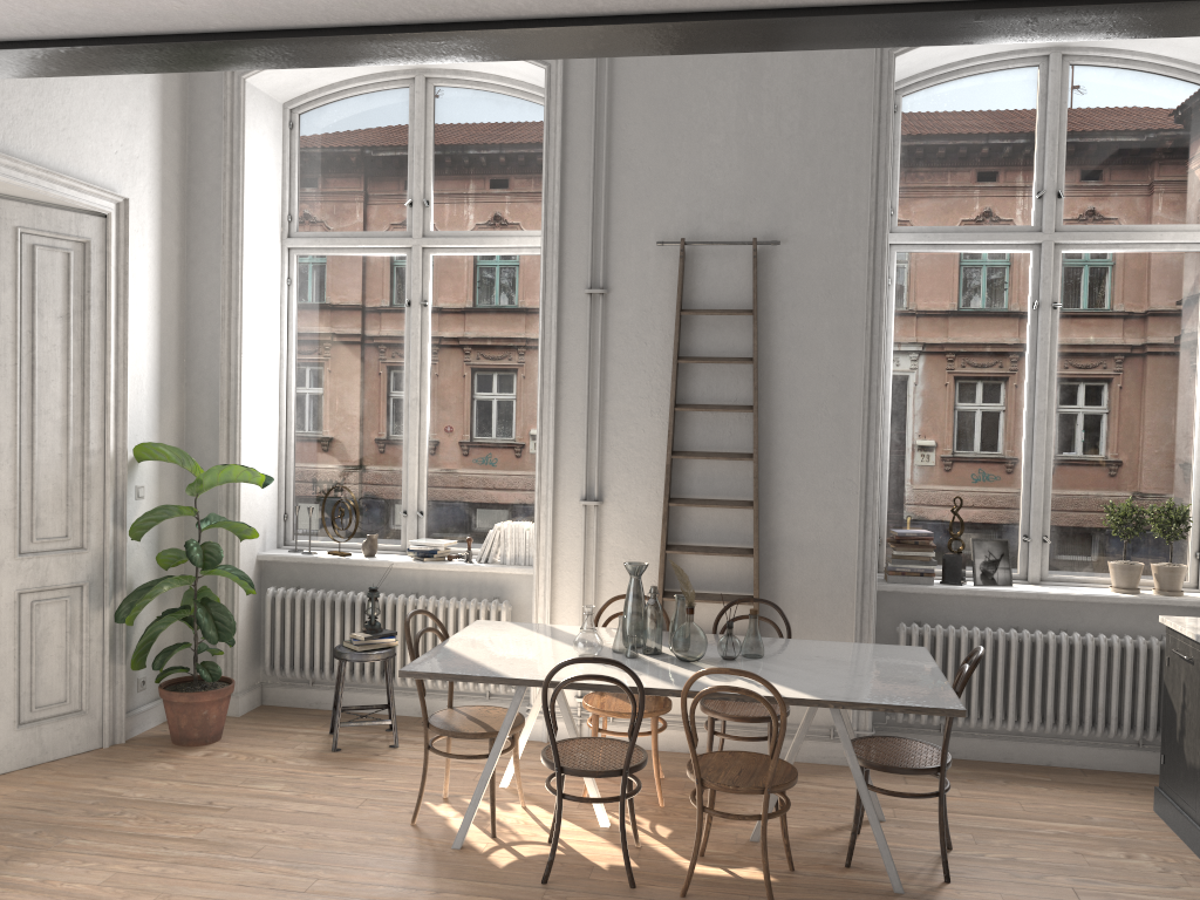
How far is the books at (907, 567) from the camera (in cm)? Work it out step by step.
Edge pixels: (885, 566), (935, 569)
Physical size ≈ 27.5 cm
Apparent size = √((935 − 885)² + (569 − 566)²) = 50 px
Focal length ≈ 1040 px
Distance from the camera = focal length × physical size ÷ apparent size = 1040 × 27.5 ÷ 50 = 572.0 cm
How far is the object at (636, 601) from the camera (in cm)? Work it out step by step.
Edge pixels: (636, 561), (634, 650)
Physical size ≈ 40.6 cm
Apparent size = √((636 − 634)² + (650 − 561)²) = 89 px
Distance from the camera = focal length × physical size ÷ apparent size = 1040 × 40.6 ÷ 89 = 474.4 cm
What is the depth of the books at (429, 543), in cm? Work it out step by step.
Edge pixels: (408, 542), (455, 545)
Physical size ≈ 28.8 cm
Apparent size = √((455 − 408)² + (545 − 542)²) = 47 px
Distance from the camera = focal length × physical size ÷ apparent size = 1040 × 28.8 ÷ 47 = 637.3 cm
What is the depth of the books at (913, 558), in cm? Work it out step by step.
Edge pixels: (890, 560), (935, 557)
Physical size ≈ 25.1 cm
Apparent size = √((935 − 890)² + (560 − 557)²) = 45 px
Distance from the camera = focal length × physical size ÷ apparent size = 1040 × 25.1 ÷ 45 = 580.1 cm
